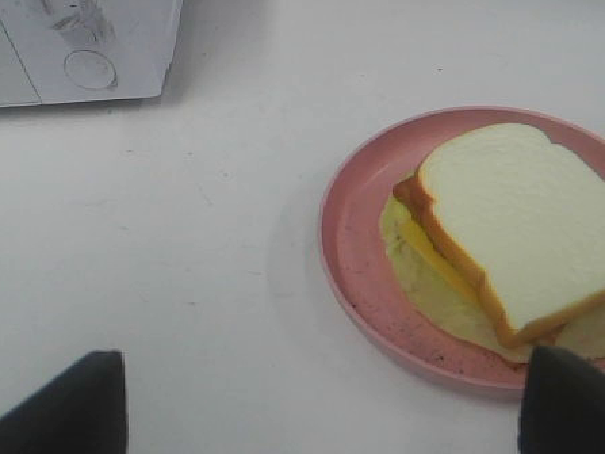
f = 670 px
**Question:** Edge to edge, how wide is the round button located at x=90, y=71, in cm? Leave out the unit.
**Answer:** 3.5

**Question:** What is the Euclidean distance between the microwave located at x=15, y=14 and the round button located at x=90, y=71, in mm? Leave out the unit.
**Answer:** 60

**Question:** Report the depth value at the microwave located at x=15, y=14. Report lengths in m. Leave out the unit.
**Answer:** 0.457

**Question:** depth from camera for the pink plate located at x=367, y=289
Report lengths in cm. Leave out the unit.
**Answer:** 41.0

